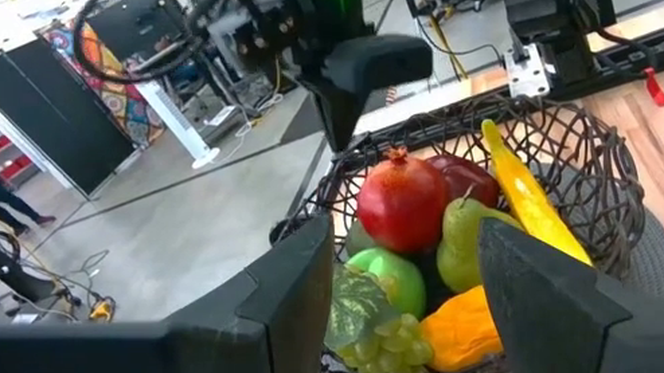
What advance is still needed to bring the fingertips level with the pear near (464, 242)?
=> Approximately 20.4 cm.
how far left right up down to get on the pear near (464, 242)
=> 6.5 cm right; 12.4 cm down.
